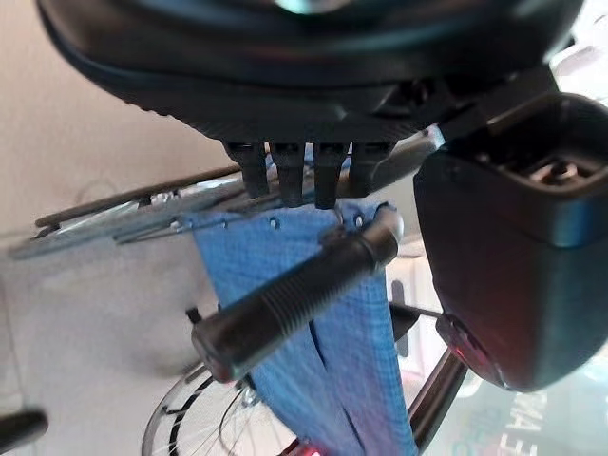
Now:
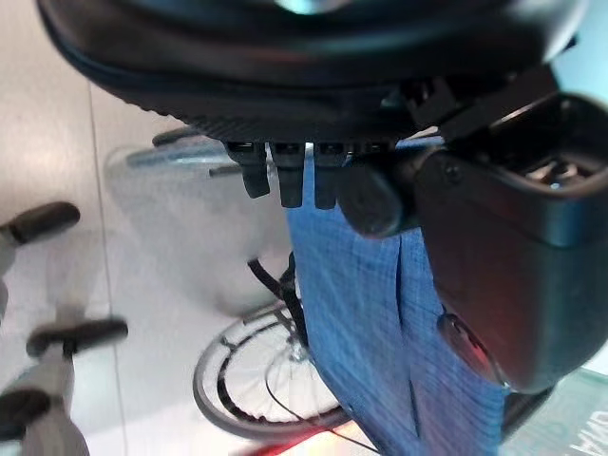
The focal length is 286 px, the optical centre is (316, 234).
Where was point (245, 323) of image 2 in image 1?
[188, 381]
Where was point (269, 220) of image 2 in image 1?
[199, 270]
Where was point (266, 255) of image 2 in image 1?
[201, 305]
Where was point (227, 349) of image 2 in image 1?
[172, 417]
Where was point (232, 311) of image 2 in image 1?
[170, 370]
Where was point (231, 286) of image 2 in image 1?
[165, 346]
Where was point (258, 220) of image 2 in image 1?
[188, 272]
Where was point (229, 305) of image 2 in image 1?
[166, 364]
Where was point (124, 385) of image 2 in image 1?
out of view
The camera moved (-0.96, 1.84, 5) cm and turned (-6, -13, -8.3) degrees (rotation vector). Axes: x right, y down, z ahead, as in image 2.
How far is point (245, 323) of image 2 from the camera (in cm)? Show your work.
In image 1: (188, 381)
Lens distortion: small
Corrected for the turn = (188, 381) rotated by (6, 13, 8.3) degrees = (248, 323)
Disparity in x = 248 - 245 = 3 px, too small to triangulate
Estimated depth ≈ 81.1 cm
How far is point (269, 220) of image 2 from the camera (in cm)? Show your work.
In image 1: (199, 270)
Lens distortion: small
Corrected for the turn = (199, 270) rotated by (6, 13, 8.3) degrees = (268, 227)
Disparity in y = 227 - 220 = 7 px, too small to triangulate
Estimated depth ≈ 87.4 cm
